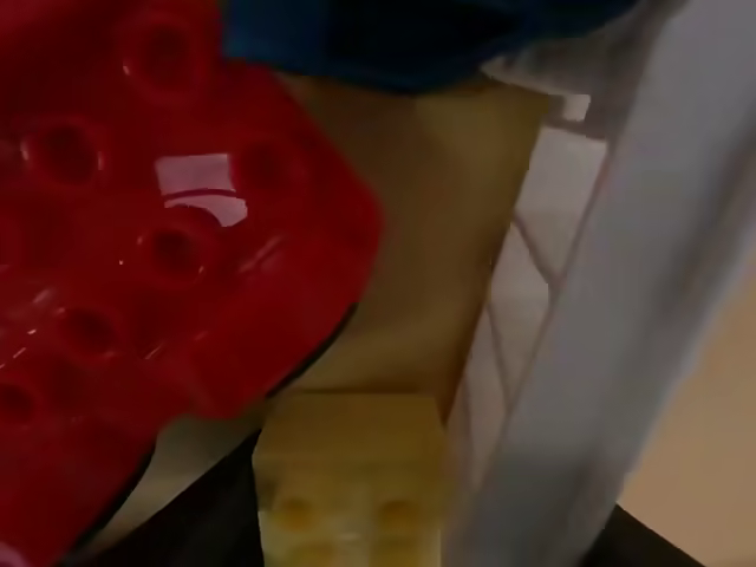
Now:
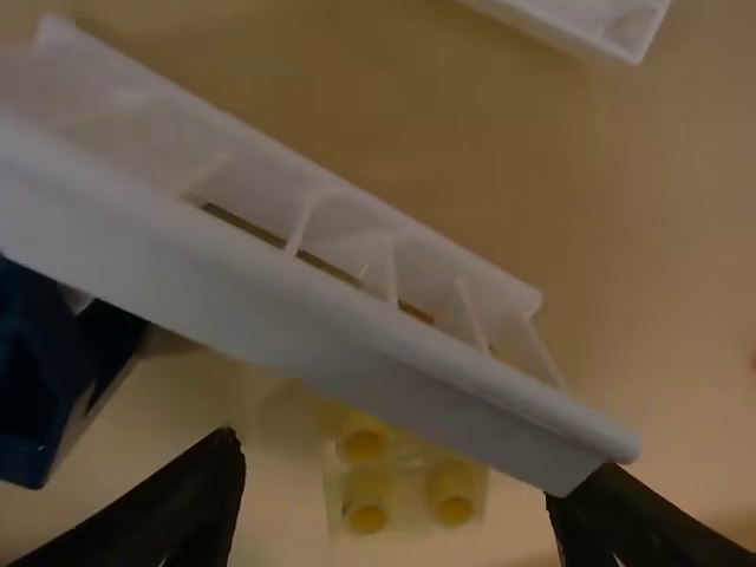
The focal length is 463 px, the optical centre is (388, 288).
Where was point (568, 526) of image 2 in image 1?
on the gripper
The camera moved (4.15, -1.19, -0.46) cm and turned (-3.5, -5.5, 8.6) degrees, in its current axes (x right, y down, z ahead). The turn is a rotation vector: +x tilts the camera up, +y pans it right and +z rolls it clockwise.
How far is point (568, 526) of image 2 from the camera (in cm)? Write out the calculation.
Match in image 1: it moves with the camera, so can't triangulate
Estimated depth ≈ 8.3 cm
